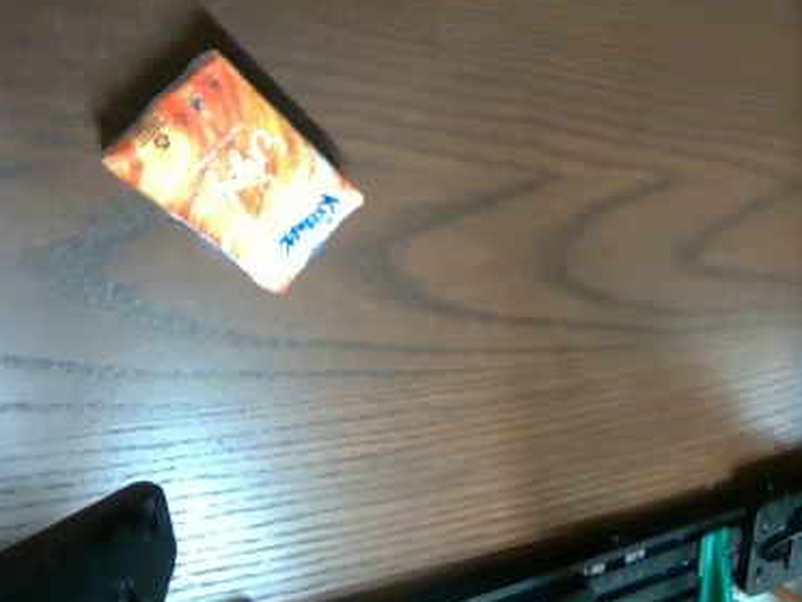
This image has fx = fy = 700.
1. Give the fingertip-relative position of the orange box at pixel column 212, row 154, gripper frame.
left by 97 mm, then up by 6 mm, then forward by 156 mm
